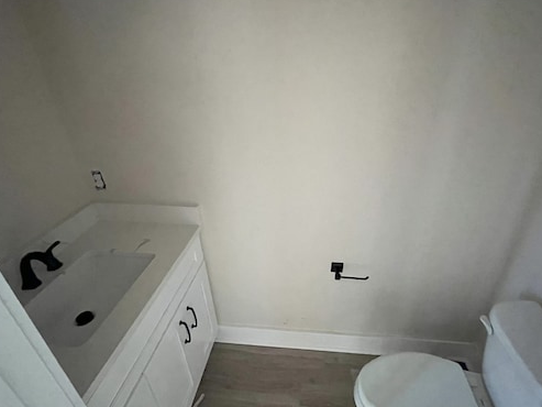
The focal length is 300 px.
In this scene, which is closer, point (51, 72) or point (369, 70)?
point (369, 70)

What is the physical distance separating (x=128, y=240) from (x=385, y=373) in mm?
1255

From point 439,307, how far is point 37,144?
2003mm

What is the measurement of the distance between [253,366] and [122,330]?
3.20 ft

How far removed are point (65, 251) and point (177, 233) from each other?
1.55 feet

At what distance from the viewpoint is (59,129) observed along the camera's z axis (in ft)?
4.55

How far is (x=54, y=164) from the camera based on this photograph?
137cm

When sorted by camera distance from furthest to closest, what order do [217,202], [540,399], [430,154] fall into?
[217,202] → [430,154] → [540,399]

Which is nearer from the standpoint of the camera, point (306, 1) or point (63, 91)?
point (306, 1)

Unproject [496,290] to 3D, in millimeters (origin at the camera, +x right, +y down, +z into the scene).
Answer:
(1107, 426, 1398)

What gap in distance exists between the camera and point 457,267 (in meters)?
1.39

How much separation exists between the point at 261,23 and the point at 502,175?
112cm

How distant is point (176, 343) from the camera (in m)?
1.32

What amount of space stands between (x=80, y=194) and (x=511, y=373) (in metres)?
1.93

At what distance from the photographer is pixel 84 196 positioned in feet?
5.06

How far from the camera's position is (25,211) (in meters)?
1.27

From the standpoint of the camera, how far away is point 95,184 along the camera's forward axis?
1531mm

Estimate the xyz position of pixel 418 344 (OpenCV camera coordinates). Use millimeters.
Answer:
(838, 796, 1654)

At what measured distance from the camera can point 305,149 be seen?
4.14ft

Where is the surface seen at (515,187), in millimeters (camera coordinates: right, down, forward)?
(1007, -66, 1158)

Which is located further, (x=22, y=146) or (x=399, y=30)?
(x=22, y=146)

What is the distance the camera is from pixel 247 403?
1565 millimetres

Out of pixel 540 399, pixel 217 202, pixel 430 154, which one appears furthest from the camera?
pixel 217 202
